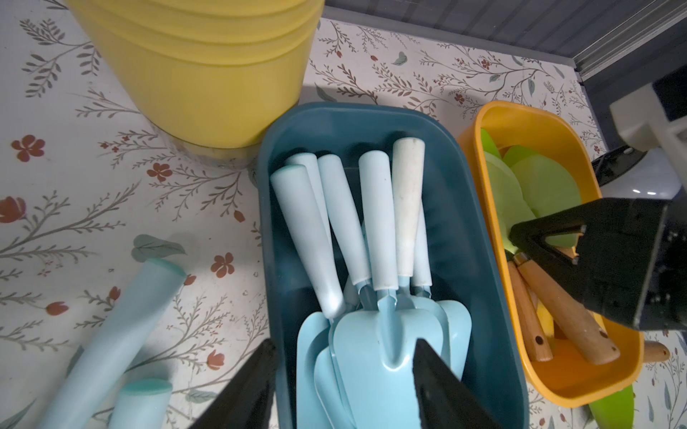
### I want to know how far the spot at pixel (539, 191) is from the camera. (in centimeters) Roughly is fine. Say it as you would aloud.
twenty-four centimetres

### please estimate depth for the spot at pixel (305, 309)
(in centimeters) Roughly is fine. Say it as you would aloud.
nineteen centimetres

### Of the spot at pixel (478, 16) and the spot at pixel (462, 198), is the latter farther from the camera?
no

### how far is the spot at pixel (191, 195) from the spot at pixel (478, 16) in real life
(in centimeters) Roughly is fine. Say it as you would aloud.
forty-five centimetres

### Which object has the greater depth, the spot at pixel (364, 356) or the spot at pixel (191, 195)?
the spot at pixel (191, 195)

